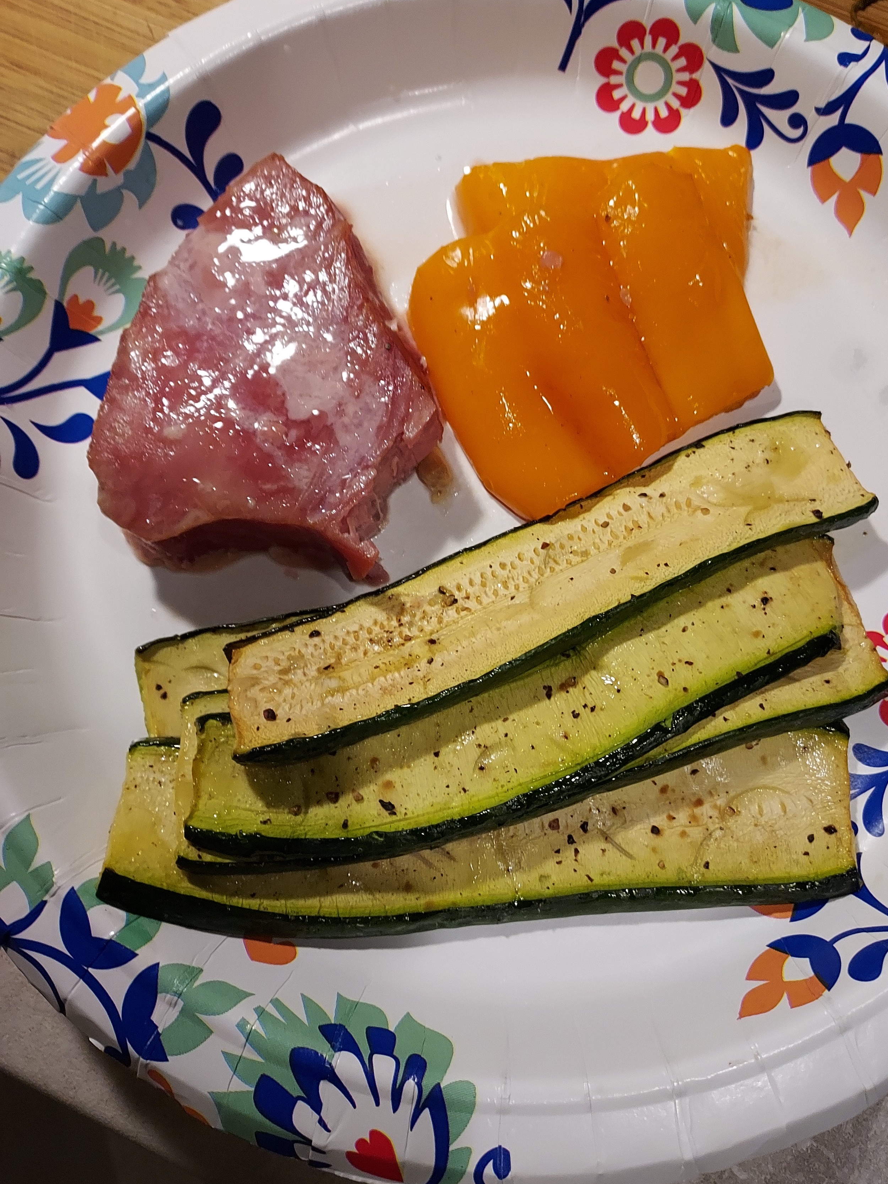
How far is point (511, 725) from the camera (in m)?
0.181
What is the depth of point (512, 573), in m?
0.183
